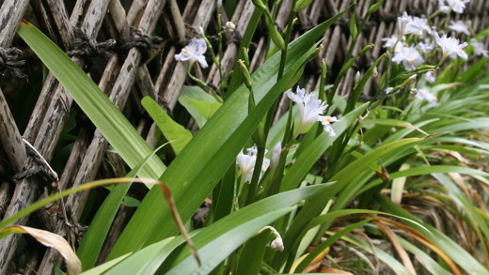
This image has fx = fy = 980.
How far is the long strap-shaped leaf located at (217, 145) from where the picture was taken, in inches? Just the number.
31.9
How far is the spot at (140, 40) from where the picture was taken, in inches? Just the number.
34.0
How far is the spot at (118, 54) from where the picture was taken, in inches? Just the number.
33.9
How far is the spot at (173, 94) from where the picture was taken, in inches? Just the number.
35.0
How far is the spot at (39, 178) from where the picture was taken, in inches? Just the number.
32.2
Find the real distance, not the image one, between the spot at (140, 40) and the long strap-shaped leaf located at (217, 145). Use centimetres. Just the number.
12.2
